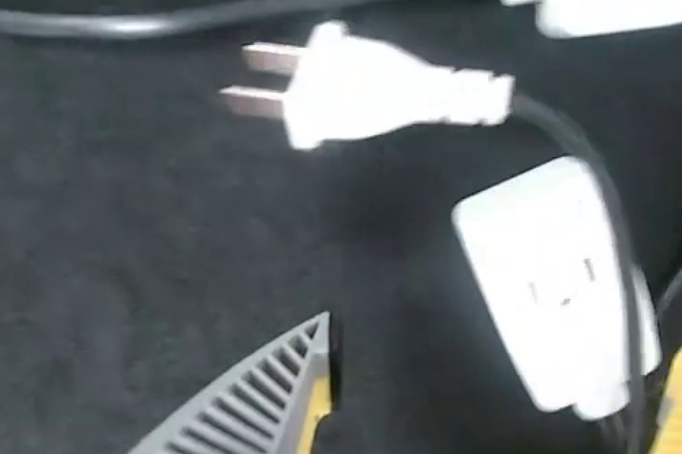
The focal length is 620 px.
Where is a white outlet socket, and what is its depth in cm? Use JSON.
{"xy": [562, 277], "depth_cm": 13.1}
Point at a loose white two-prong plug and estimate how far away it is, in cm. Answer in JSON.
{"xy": [359, 86], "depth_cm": 11.7}
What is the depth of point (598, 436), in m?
0.161
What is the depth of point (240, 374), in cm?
10.3
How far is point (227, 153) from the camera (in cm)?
13.7
